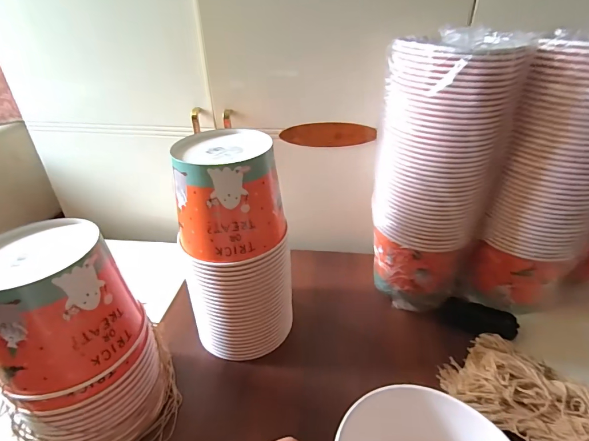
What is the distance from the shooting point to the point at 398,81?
1.629 ft

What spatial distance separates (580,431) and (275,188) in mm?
467

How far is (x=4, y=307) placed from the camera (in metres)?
0.324

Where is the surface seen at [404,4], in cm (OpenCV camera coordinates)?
(27.3, -53.5, 86.3)

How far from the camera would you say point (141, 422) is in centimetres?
45.9

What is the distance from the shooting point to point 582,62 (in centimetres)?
40.9

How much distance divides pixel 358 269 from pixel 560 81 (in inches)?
17.71

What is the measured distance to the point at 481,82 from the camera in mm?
426

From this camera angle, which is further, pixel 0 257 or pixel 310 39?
pixel 310 39

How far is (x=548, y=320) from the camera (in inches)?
24.36

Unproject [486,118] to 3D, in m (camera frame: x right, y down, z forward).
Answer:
(0.251, -0.133, 0.453)

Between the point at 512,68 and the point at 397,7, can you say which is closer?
the point at 512,68

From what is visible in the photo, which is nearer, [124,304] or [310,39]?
[124,304]

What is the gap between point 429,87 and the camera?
444 mm

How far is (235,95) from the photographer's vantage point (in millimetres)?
965

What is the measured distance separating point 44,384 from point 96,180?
77.6 cm

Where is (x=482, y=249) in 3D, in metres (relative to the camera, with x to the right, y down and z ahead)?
(0.323, 0.051, 0.597)

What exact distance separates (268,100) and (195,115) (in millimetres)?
344

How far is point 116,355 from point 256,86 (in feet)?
2.581

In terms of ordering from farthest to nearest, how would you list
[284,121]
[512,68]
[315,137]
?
[284,121], [315,137], [512,68]

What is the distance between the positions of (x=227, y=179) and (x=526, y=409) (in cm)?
47.4

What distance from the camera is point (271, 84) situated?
98.3cm

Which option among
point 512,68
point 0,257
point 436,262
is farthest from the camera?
point 436,262
